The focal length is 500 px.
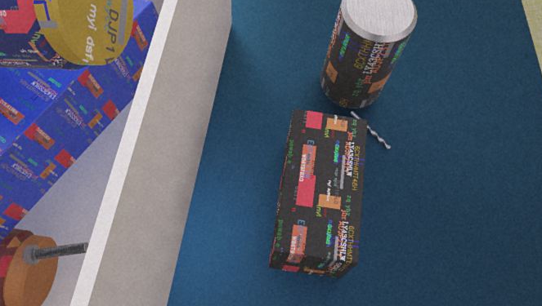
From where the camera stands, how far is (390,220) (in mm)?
470

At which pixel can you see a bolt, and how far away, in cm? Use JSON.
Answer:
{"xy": [37, 253], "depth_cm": 36.6}

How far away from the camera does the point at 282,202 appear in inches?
15.57

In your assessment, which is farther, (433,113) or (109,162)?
(433,113)

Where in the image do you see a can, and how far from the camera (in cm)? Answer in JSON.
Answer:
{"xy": [366, 42], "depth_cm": 41.2}

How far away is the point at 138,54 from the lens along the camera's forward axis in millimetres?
391

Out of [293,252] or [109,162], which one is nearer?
[293,252]

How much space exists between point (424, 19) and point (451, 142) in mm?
156

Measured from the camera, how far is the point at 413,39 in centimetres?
55.7

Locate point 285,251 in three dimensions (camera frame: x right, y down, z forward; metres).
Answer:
(0.011, 0.076, 0.380)

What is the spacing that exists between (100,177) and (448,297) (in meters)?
0.337

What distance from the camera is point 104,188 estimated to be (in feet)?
1.514

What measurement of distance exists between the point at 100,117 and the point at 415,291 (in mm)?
310

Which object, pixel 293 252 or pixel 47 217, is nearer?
pixel 293 252

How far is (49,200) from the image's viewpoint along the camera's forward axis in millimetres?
454

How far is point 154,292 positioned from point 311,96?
0.842 ft

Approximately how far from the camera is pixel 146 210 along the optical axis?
0.968ft

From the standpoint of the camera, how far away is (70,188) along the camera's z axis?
1.508 feet

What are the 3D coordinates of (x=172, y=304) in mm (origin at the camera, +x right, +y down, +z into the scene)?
(-85, 130, 428)

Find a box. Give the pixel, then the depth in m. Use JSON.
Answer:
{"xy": [320, 195], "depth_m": 0.400}
